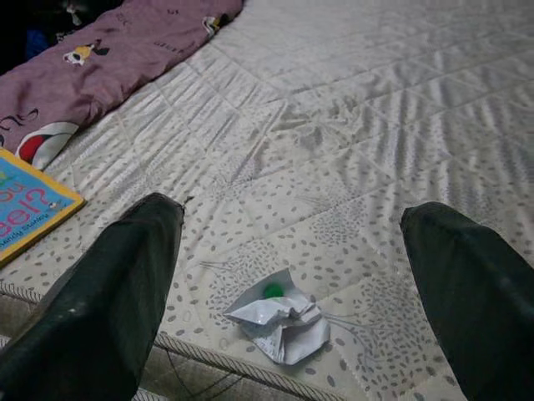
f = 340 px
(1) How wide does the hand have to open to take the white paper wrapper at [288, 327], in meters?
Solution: 0.075 m
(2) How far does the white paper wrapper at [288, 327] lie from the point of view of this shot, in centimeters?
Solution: 29.2 cm
